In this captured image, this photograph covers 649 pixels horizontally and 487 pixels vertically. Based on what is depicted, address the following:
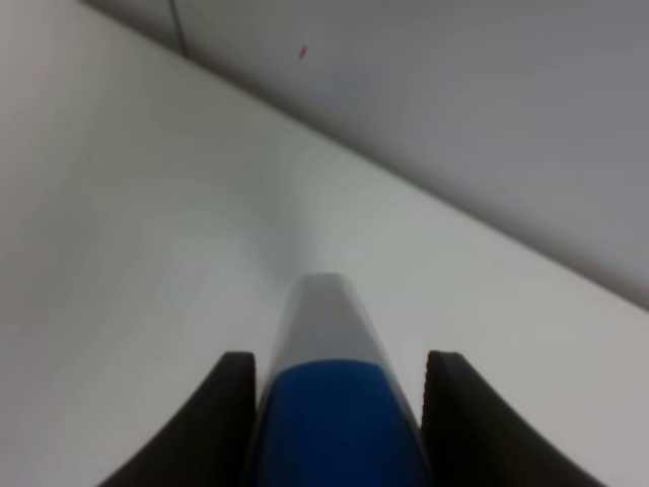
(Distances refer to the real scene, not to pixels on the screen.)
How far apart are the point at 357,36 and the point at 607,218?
0.513 ft

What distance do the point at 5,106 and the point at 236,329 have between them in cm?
16.1

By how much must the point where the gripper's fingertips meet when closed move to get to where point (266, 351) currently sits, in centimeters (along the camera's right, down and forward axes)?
(-3.3, 2.4, 19.3)

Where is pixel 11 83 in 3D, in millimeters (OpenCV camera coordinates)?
(-159, -81, 315)

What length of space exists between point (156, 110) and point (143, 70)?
0.023 m

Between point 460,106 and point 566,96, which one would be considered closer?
point 566,96

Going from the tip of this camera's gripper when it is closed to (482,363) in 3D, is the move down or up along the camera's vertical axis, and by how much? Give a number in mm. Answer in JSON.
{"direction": "down", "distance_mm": 34}

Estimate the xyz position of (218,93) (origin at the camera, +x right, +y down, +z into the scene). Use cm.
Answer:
(-5.8, -8.1, 33.3)

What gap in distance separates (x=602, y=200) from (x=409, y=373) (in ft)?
0.423

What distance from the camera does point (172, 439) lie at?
3.40 inches

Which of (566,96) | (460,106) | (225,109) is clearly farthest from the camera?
(225,109)

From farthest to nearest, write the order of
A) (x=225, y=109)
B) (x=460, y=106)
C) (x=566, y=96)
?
(x=225, y=109) > (x=460, y=106) > (x=566, y=96)

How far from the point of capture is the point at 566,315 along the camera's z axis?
1.121 ft

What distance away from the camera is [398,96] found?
307 millimetres

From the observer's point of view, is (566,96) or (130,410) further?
(130,410)

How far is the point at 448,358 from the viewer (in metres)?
0.114

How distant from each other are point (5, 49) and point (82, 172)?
0.248 ft

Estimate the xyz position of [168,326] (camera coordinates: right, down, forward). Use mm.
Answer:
(-78, 41, 308)

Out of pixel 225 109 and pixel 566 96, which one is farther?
pixel 225 109

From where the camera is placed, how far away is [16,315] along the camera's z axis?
0.298m

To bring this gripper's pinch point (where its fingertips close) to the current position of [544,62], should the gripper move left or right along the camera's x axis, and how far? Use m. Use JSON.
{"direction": "right", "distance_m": 0.080}

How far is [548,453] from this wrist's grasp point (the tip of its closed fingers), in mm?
45

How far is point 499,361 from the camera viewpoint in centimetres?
33.1

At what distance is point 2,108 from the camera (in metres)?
0.312

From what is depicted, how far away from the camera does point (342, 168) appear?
1.105ft

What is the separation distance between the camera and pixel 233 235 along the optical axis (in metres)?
0.321

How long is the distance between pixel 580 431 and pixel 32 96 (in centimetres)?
33.3
